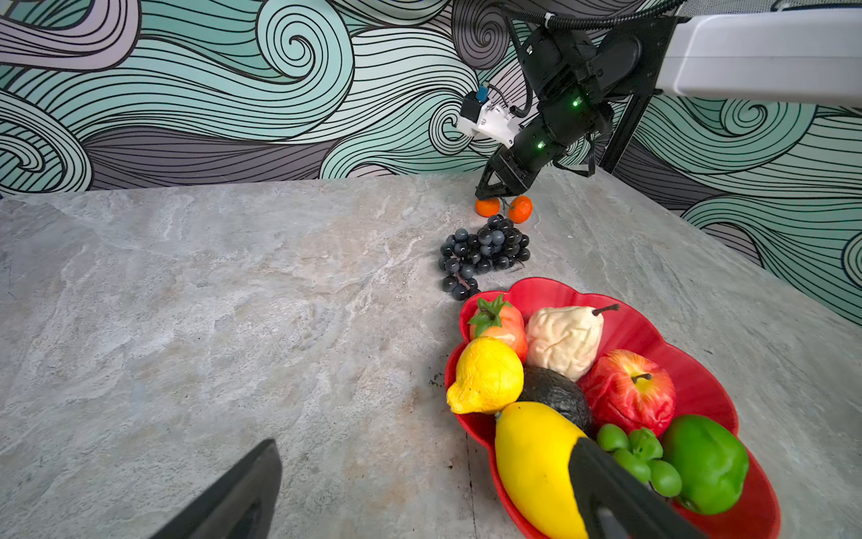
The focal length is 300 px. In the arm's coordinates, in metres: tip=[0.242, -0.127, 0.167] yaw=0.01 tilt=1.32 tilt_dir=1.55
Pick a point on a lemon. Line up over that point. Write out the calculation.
Lemon: at (486, 388)
Spot straight below the gripper: below the picture
Offset right in the picture: about 0.057 m
Offset up in the picture: about 0.075 m
Picture right, in the arm's axes = (cos(yaw), sin(yaw)) = (cos(0.01), sin(0.01)) = (1.000, 0.010)
Picture up, in the arm's axes = (-sin(yaw), cos(yaw)) = (-0.010, 1.000)
Move = offset right * picture right + offset up * picture up = 0.057 * (1.000, 0.010) + 0.075 * (-0.010, 1.000) = (0.056, 0.076) m
Goal = tip + move = (0.242, -0.127) + (0.056, 0.076) = (0.298, -0.051) m
Distance to move = sqrt(0.056^2 + 0.076^2) = 0.094 m
Lined up before moving (within 0.02 m)? 0.094 >= 0.02, so no
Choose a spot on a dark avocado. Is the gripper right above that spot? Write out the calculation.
Dark avocado: at (549, 388)
Spot straight below the gripper: below the picture
Offset right in the picture: about 0.117 m
Offset up in the picture: about 0.090 m
Picture right, in the arm's axes = (cos(yaw), sin(yaw)) = (cos(0.01), sin(0.01)) = (1.000, 0.010)
Picture up, in the arm's axes = (-sin(yaw), cos(yaw)) = (-0.010, 1.000)
Move = offset right * picture right + offset up * picture up = 0.117 * (1.000, 0.010) + 0.090 * (-0.010, 1.000) = (0.116, 0.091) m
Goal = tip + move = (0.242, -0.127) + (0.116, 0.091) = (0.358, -0.036) m
Distance to move = sqrt(0.116^2 + 0.091^2) = 0.147 m
Lined up (within 0.02 m)? 0.147 >= 0.02, so no
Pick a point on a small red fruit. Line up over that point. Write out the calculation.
Small red fruit: at (630, 391)
Spot straight below the gripper: below the picture
Offset right in the picture: about 0.180 m
Offset up in the picture: about 0.085 m
Picture right, in the arm's axes = (cos(yaw), sin(yaw)) = (cos(0.01), sin(0.01)) = (1.000, 0.010)
Picture up, in the arm's axes = (-sin(yaw), cos(yaw)) = (-0.010, 1.000)
Move = offset right * picture right + offset up * picture up = 0.180 * (1.000, 0.010) + 0.085 * (-0.010, 1.000) = (0.179, 0.087) m
Goal = tip + move = (0.242, -0.127) + (0.179, 0.087) = (0.421, -0.040) m
Distance to move = sqrt(0.179^2 + 0.087^2) = 0.199 m
Lined up before moving (within 0.02 m)? 0.199 >= 0.02, so no
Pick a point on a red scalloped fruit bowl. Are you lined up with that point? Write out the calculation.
Red scalloped fruit bowl: at (752, 521)
Spot straight below the gripper: below the picture
Offset right in the picture: about 0.243 m
Offset up in the picture: about 0.012 m
Picture right, in the arm's axes = (cos(yaw), sin(yaw)) = (cos(0.01), sin(0.01)) = (1.000, 0.010)
Picture up, in the arm's axes = (-sin(yaw), cos(yaw)) = (-0.010, 1.000)
Move = offset right * picture right + offset up * picture up = 0.243 * (1.000, 0.010) + 0.012 * (-0.010, 1.000) = (0.243, 0.014) m
Goal = tip + move = (0.242, -0.127) + (0.243, 0.014) = (0.485, -0.113) m
Distance to move = sqrt(0.243^2 + 0.014^2) = 0.243 m
Lined up (within 0.02 m)? 0.243 >= 0.02, so no
